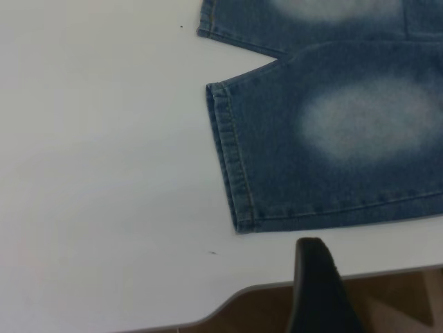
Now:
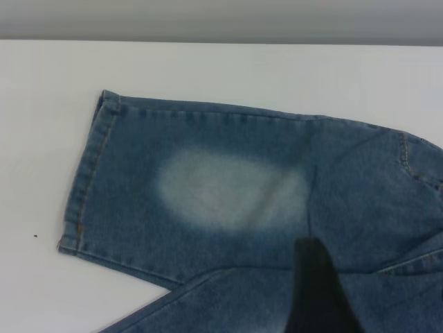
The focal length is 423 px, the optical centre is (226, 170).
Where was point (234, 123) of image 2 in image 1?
out of view
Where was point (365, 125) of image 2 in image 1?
out of view
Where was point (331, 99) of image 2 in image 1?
out of view
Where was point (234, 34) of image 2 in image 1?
out of view
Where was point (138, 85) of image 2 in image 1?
out of view
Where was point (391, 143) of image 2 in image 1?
out of view
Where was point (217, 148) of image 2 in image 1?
out of view
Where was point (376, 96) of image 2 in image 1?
out of view
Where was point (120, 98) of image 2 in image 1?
out of view
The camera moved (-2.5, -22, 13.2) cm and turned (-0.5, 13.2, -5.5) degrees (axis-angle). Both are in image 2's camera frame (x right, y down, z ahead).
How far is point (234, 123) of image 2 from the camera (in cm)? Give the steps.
In image 1: out of view, so can't triangulate
Depth ~ 45.7 cm
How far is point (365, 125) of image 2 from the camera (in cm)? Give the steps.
In image 1: out of view, so can't triangulate
Depth ~ 45.9 cm
